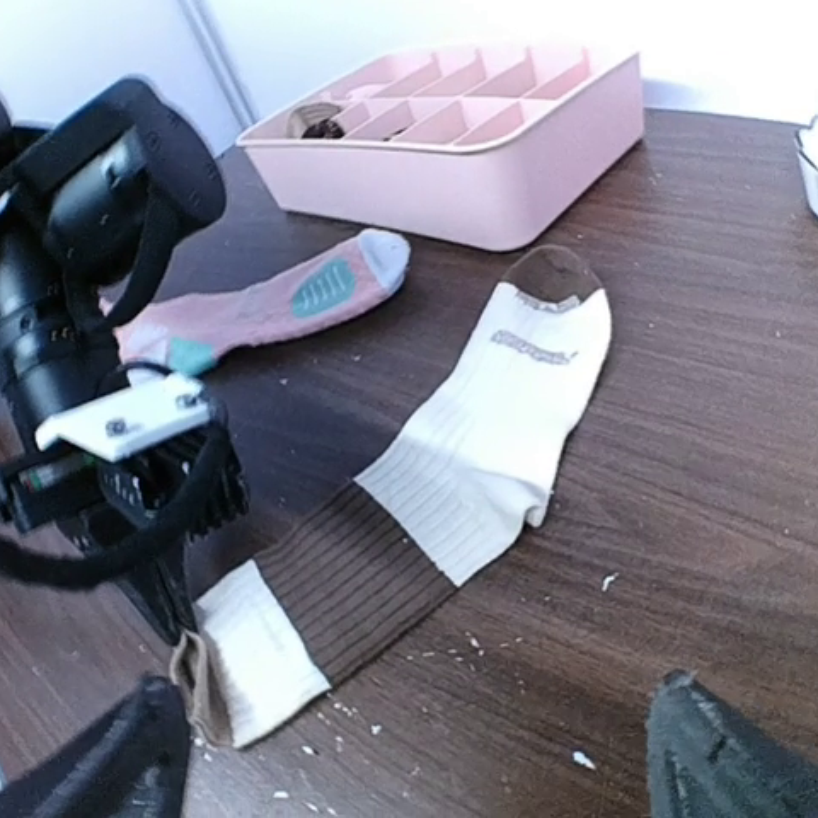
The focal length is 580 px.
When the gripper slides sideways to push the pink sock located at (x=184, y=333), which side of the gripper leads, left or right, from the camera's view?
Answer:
Left
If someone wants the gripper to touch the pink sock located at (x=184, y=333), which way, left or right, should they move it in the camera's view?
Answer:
Left
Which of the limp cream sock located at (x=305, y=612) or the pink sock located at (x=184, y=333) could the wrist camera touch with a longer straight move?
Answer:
The pink sock
